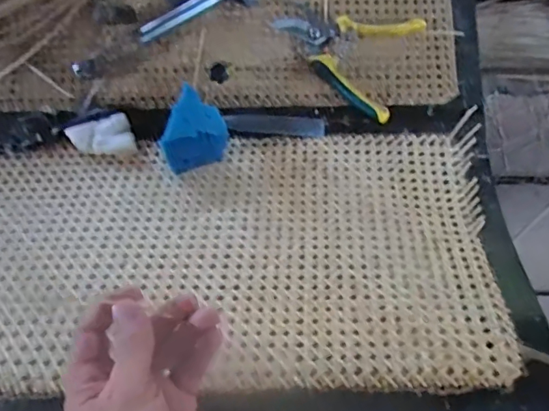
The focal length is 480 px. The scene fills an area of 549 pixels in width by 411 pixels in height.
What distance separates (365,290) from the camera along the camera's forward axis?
0.450 metres

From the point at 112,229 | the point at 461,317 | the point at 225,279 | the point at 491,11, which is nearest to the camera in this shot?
the point at 461,317

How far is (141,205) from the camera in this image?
0.548m

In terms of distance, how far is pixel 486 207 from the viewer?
20.33 inches

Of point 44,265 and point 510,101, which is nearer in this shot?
point 44,265

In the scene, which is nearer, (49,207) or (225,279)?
(225,279)

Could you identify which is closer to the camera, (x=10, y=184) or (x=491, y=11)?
(x=10, y=184)

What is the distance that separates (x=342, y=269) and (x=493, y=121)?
1031 mm

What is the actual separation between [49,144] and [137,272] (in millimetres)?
231

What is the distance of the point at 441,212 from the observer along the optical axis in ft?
1.690

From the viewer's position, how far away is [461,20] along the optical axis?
58.8cm

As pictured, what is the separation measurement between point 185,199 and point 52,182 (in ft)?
0.529

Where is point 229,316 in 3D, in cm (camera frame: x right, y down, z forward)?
(-3.9, 10.2, 44.6)

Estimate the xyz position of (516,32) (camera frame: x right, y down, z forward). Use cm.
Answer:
(67.3, -48.2, 127.1)

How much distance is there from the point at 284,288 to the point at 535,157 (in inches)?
43.35

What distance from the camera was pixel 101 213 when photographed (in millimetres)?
547

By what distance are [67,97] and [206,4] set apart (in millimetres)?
210

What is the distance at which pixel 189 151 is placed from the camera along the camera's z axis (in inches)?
21.55

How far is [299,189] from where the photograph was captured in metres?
0.540

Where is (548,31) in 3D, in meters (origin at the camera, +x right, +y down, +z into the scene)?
(0.779, -0.496, 1.293)

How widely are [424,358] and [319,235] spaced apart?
0.164 metres

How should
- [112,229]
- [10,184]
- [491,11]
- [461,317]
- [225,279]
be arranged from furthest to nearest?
[491,11], [10,184], [112,229], [225,279], [461,317]

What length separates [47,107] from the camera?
63.4 centimetres
